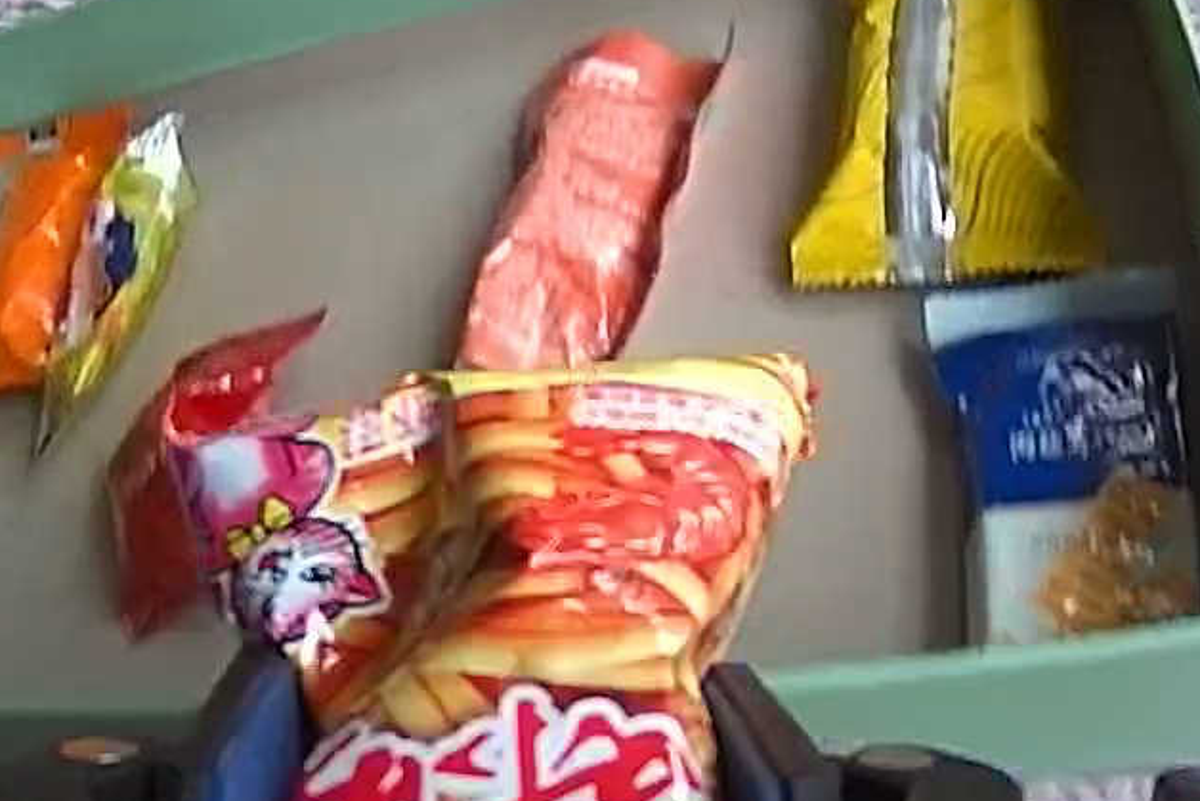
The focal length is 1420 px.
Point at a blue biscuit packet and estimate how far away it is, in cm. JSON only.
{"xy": [1063, 383], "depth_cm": 26.6}
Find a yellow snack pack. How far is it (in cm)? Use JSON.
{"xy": [944, 184], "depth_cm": 30.5}
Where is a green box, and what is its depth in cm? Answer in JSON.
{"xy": [350, 167], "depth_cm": 41.0}
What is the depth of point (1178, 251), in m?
0.281
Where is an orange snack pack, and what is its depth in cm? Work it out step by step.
Position in the image: (562, 280)
Edges: (516, 187), (658, 239)
Span in pixels = sqrt((658 - 516)**2 + (239 - 187)**2) = 151 px
Real span ~ 3.7 cm
Distance from the camera = focal length * real span / span in pixels = 1420 * 3.7 / 151 = 34.8 cm
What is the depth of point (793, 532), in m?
0.287
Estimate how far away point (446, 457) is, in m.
0.145
